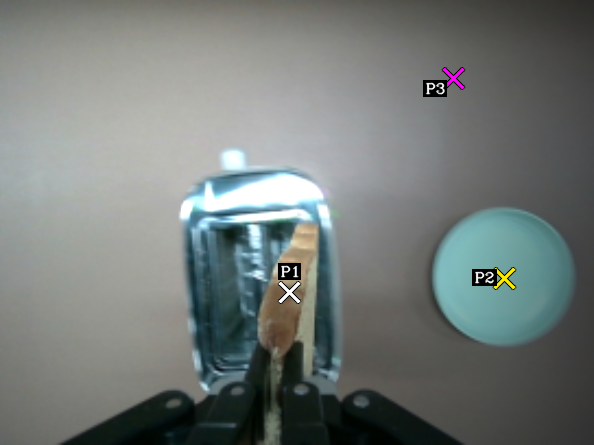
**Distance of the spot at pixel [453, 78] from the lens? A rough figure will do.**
It's about 53 centimeters away.

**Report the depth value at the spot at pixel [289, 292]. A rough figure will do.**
Its depth is about 17 centimeters.

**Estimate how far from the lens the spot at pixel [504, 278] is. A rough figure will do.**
About 53 centimeters.

